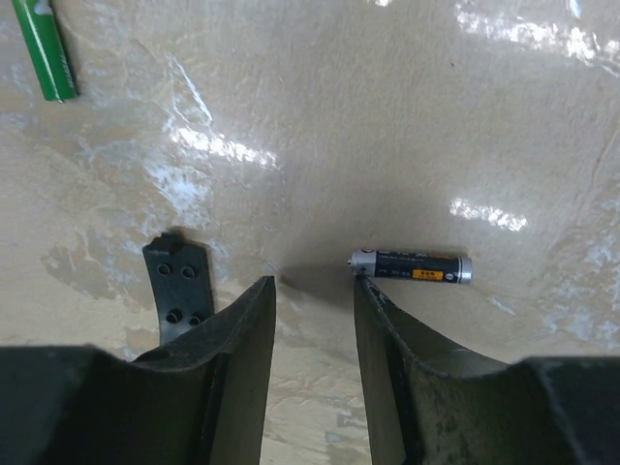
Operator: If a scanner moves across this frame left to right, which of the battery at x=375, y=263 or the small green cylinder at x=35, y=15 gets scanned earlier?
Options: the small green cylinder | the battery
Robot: the small green cylinder
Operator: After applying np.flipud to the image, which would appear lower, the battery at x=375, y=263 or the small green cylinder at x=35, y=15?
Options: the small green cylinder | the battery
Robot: the small green cylinder
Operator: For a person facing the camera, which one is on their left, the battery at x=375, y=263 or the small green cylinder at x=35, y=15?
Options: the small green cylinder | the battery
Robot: the battery
